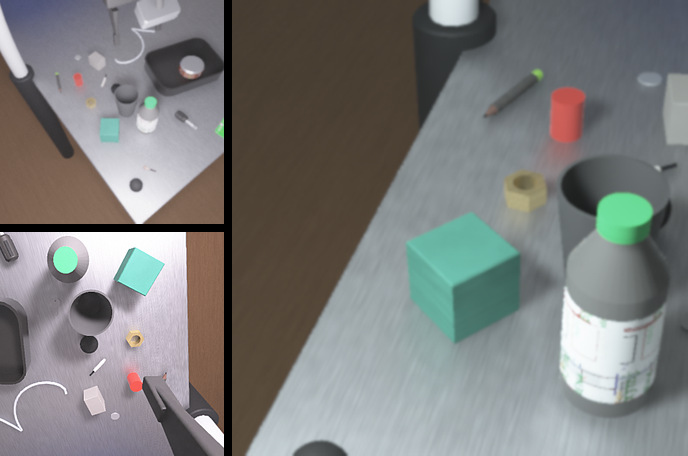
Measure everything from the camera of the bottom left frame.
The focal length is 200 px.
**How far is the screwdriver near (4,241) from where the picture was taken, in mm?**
334mm, roughly.

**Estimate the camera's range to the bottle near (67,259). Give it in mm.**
251mm or so.

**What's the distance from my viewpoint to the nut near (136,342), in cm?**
That's 45.4cm.

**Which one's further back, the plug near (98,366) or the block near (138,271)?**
The plug is further.

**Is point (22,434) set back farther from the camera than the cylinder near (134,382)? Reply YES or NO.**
YES

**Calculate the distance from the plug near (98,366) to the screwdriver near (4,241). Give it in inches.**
Straight line: 12.1in.

